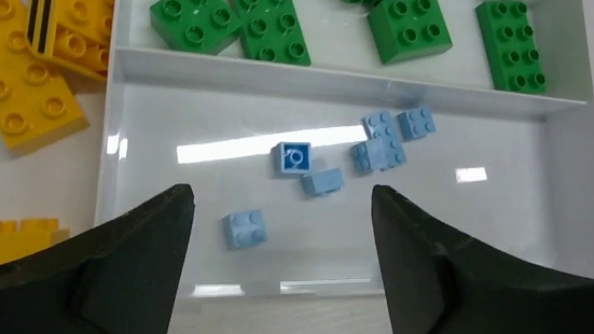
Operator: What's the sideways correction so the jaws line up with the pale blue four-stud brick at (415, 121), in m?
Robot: Best guess: 0.068 m right.
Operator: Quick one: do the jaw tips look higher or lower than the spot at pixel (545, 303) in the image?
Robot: In the image, the jaw tips appear higher than the spot at pixel (545, 303).
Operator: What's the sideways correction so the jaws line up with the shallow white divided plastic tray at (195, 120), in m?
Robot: Best guess: 0.049 m left.
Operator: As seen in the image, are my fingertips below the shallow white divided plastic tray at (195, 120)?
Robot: Yes.
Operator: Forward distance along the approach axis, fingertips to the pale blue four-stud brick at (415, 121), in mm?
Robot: Around 79 mm forward.
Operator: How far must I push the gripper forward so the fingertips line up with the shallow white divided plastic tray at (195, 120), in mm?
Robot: Still 63 mm.
